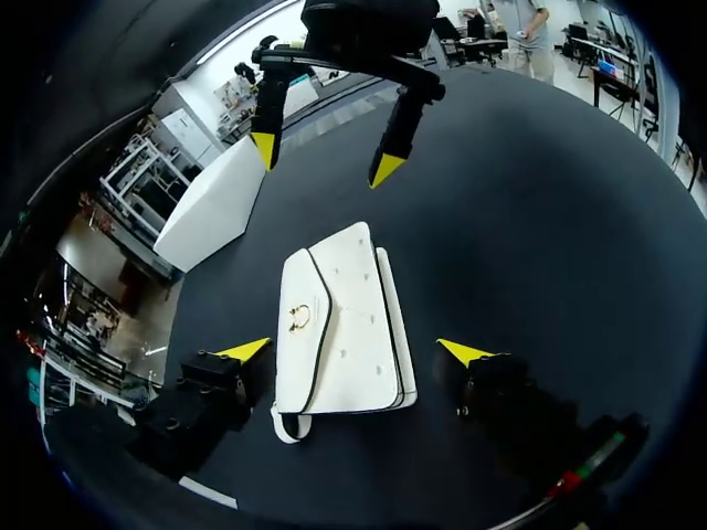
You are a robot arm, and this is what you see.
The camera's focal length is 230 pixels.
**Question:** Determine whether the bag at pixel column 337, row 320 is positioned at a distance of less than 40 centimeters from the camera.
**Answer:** yes

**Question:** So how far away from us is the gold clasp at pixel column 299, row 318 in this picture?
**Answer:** The gold clasp at pixel column 299, row 318 sits about 23.8 centimeters away.

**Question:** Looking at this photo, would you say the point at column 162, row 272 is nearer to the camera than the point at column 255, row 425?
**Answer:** no

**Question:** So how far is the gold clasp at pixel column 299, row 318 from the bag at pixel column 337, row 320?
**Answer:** roughly 4.5 centimeters

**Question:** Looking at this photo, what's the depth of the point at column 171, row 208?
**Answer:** Roughly 271.9 centimeters.

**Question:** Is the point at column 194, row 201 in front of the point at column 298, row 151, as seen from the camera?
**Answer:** yes

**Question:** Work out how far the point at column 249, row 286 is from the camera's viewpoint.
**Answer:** It's 40.8 centimeters away.

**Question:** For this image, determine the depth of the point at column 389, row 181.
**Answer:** Maybe 39.1 centimeters.

